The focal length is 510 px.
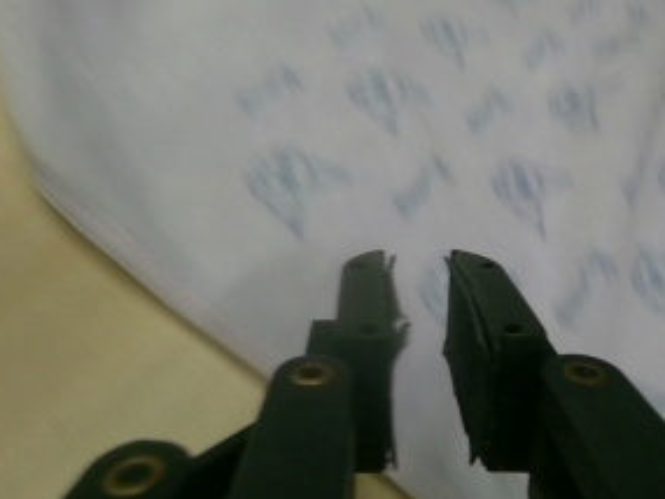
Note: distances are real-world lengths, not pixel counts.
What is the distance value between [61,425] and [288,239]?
72 millimetres

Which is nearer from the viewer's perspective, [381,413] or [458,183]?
[381,413]

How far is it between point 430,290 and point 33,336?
0.356ft

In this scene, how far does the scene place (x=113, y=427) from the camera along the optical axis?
0.399ft

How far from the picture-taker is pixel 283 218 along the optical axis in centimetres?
15.4

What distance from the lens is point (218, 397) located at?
127 millimetres

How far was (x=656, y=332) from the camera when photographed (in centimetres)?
17.1

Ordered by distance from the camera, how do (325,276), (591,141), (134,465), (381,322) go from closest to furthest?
(134,465) < (381,322) < (325,276) < (591,141)

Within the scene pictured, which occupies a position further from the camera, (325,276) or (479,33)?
(479,33)

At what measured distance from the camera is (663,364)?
0.165 m

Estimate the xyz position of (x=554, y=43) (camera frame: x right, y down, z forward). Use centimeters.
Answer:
(10.3, -9.6, 22.9)

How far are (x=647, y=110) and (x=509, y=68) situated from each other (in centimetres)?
7.0

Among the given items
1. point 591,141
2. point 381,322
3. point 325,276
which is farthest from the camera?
point 591,141

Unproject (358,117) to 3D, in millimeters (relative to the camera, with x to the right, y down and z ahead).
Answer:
(9, -47, 182)

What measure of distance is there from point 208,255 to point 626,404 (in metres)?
0.105

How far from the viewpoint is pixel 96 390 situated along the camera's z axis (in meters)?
0.124

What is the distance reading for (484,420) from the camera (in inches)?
2.94

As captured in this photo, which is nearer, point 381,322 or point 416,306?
point 381,322

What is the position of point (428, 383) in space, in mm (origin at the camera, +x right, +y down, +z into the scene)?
(26, 36, 134)

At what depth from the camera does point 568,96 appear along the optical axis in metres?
0.214

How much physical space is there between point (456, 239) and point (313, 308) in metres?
0.058

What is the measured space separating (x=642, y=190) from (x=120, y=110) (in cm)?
19.9

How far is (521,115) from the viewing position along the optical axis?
20.1 cm
